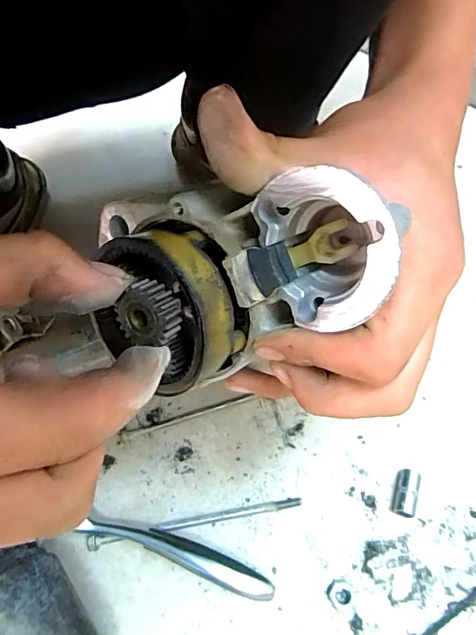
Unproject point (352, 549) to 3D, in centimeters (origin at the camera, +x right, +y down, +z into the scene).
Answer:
(6.5, 13.2, 27.0)

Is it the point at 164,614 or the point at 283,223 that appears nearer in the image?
the point at 283,223

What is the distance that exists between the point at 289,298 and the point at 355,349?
0.090 ft

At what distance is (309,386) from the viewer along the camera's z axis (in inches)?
6.45

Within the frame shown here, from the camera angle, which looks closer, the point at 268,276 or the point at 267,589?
the point at 268,276

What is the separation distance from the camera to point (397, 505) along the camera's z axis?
0.898 ft

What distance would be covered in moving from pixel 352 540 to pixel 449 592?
0.055 metres

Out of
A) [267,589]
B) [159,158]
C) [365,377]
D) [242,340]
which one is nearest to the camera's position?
[365,377]

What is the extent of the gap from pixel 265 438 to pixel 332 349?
17.1 centimetres

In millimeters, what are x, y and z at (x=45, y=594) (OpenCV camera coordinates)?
(-92, 133, 229)

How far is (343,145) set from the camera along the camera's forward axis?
0.162 meters

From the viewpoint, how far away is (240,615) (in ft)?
0.842

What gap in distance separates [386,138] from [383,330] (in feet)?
0.230

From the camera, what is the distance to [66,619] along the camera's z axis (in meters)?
0.225

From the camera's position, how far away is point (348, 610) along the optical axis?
253mm

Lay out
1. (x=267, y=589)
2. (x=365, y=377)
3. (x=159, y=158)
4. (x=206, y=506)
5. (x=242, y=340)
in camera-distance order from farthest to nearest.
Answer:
(x=159, y=158) > (x=206, y=506) > (x=267, y=589) > (x=242, y=340) > (x=365, y=377)

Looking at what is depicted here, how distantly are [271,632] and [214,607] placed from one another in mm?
32

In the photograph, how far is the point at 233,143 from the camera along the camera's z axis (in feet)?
0.455

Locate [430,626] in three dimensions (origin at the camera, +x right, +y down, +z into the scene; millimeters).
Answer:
(101, 162, 250)

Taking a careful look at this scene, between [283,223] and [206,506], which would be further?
[206,506]

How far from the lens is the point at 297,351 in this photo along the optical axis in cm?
15.7

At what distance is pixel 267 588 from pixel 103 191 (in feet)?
1.179

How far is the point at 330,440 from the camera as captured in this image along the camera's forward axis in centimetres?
30.5
